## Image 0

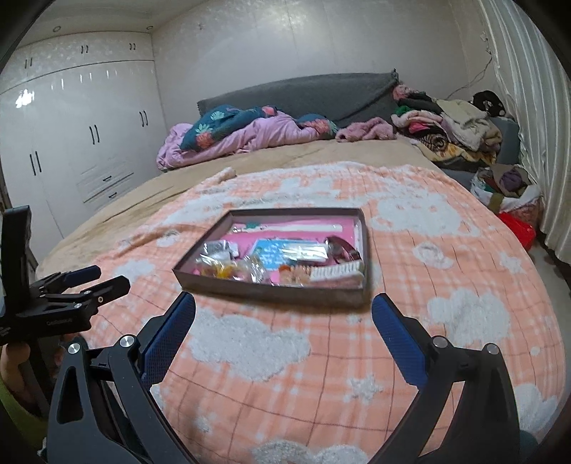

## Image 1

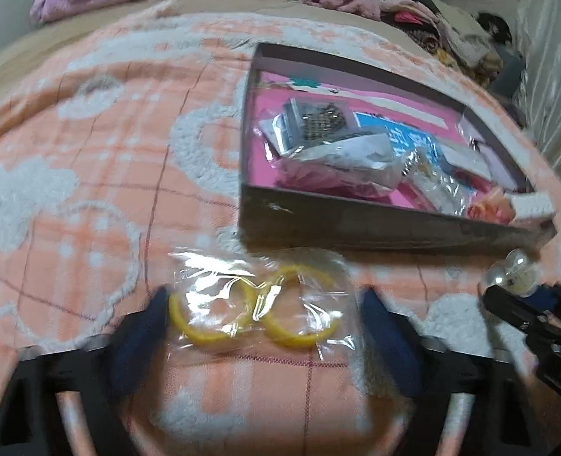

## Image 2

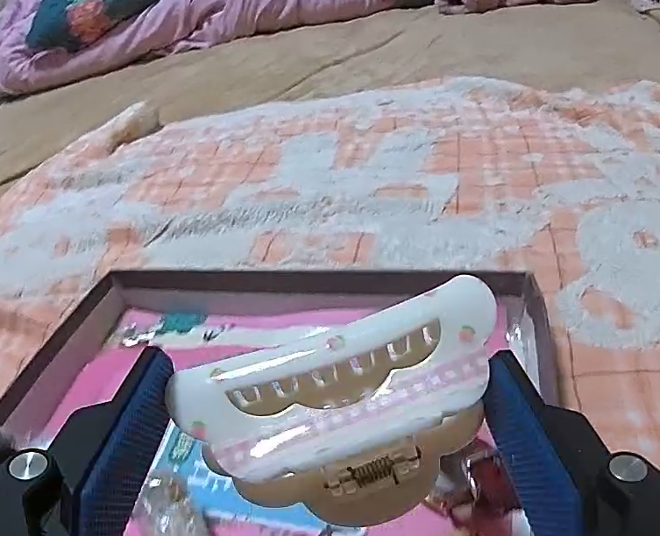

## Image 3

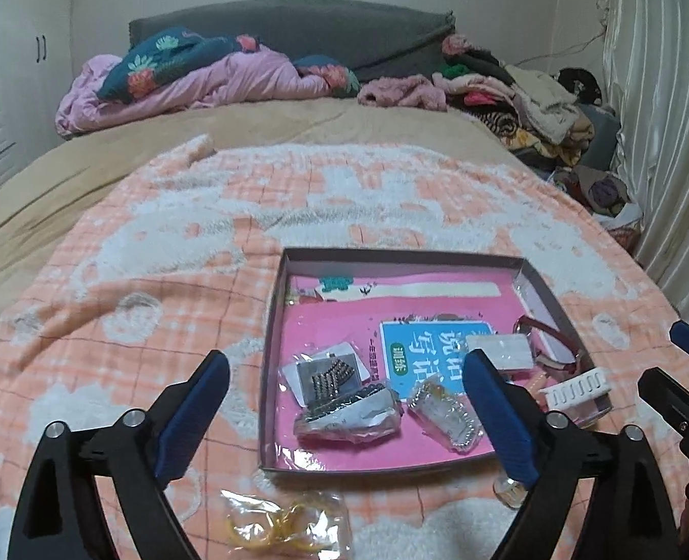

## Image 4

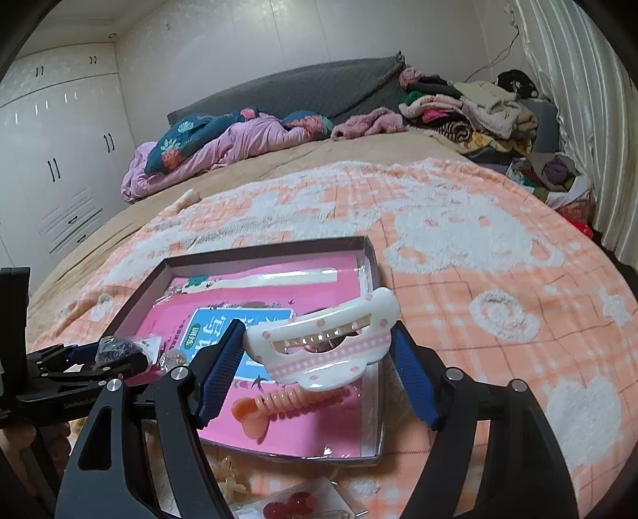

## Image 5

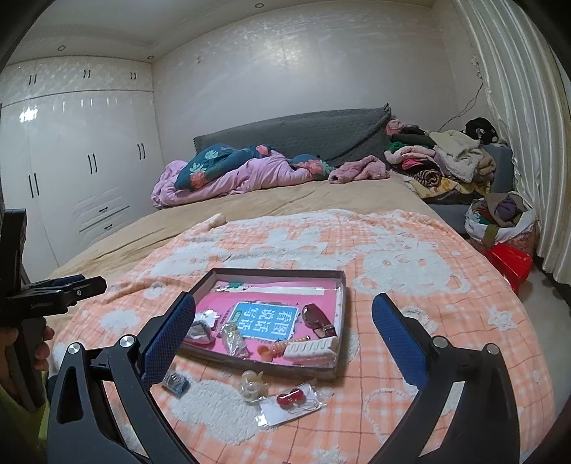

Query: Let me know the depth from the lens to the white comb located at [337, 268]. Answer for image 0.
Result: About 0.278 m.
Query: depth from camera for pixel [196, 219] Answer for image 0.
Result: Around 0.585 m.
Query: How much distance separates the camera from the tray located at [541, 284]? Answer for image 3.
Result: Somewhere near 0.325 m.
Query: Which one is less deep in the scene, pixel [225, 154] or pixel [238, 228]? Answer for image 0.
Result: That's pixel [238, 228].
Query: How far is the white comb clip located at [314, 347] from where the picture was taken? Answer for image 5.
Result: It's roughly 0.251 m from the lens.
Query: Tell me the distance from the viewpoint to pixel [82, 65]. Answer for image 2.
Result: It's 1.371 m away.
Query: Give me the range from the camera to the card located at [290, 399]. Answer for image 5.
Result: I'd say 0.209 m.
